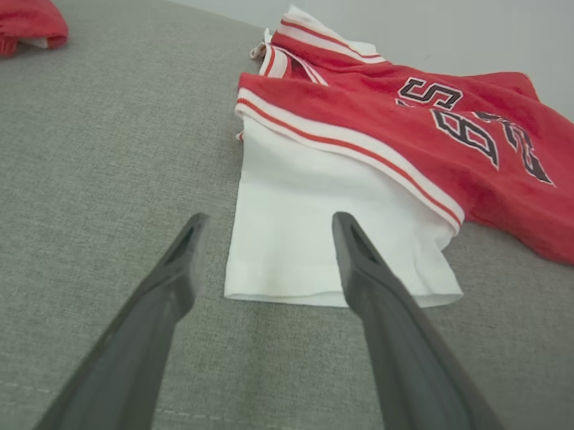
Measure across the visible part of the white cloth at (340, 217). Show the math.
Real size ~ 12.6 cm
Endpoints: (236, 207), (450, 228)
Size in the image = sqrt((450 - 236)**2 + (228 - 207)**2) = 215 px
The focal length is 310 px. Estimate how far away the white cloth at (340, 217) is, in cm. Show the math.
Distance = focal length * real size / size in the image = 310 * 12.6 / 215 = 18.2 cm
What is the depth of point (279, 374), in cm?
12.9
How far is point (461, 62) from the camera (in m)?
0.57
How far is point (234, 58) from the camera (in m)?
0.29
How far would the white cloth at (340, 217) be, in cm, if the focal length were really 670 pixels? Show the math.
Distance = focal length * real size / size in the image = 670 * 12.6 / 215 = 39.3 cm
